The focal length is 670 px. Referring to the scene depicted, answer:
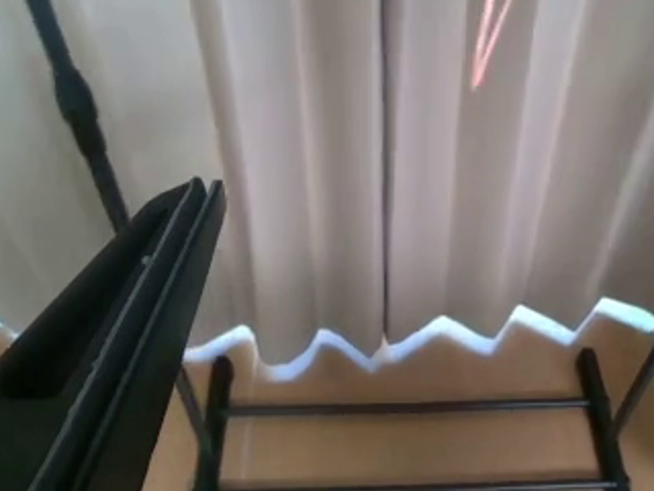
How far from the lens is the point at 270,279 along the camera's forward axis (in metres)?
1.242

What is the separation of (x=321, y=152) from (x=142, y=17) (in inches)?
12.99

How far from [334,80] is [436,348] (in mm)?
714

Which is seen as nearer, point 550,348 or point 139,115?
point 139,115

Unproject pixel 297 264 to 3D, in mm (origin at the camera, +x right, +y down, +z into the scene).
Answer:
(-50, 34, 1262)

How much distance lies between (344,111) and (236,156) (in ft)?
0.584

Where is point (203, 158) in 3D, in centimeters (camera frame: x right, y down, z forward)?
(-18.5, -13.5, 106.5)

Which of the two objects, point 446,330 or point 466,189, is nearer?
point 466,189

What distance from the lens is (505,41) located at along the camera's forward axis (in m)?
0.891

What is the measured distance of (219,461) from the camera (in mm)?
1312

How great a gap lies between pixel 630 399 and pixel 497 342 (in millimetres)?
372

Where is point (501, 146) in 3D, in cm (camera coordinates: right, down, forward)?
(27.5, -15.6, 102.4)

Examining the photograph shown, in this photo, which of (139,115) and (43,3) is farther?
(139,115)

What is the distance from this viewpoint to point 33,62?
961 mm

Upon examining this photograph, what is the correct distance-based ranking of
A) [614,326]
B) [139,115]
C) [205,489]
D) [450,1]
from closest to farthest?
[450,1]
[139,115]
[205,489]
[614,326]

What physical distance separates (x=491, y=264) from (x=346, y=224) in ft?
0.956

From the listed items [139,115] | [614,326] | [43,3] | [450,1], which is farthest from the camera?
[614,326]

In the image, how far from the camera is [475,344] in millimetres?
1451

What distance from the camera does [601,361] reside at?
4.578 ft

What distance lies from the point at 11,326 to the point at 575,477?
1190 mm

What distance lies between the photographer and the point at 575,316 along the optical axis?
1.362 metres

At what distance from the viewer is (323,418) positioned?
4.467 ft

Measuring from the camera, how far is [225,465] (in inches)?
51.72
